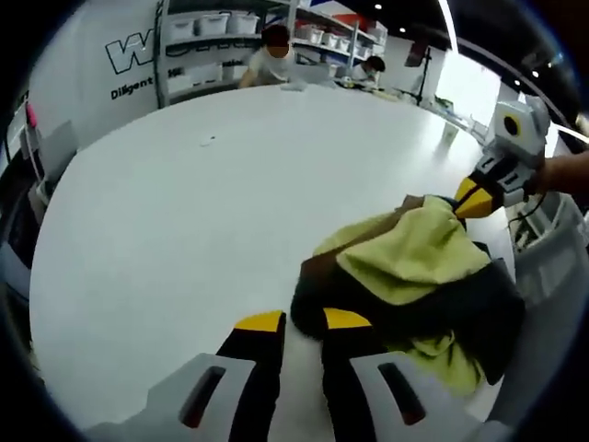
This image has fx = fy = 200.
I want to know how far the point at 155,259 is from the camera. [mm] Digits only.
148

Give the depth of the point at 401,169 relative to the camera. [mm] Digits only.
308

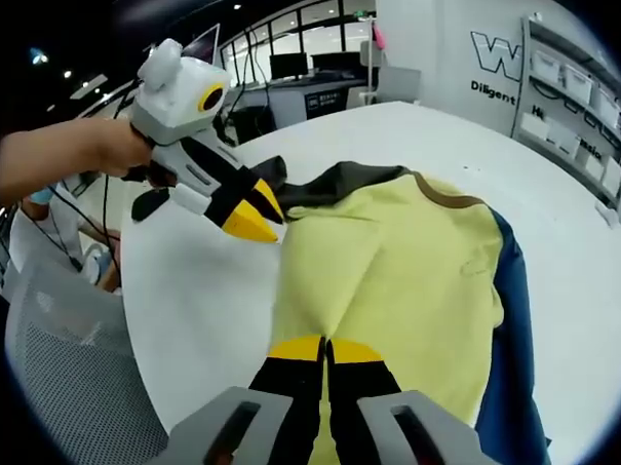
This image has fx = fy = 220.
I want to know how far the point at 143,294 is from the camera. [mm] Digits only.
208

Give the depth of the point at 264,340 relative to the camera. [mm] Digits only.
163

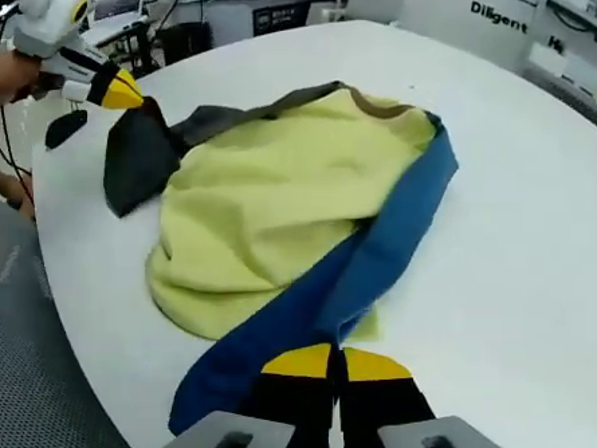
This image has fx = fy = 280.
I want to know how far the point at 222,2 is from the camera. [mm] Digits only.
1727

Give the depth of the point at 507,362 relative to the camera. [mm] Digits only.
152

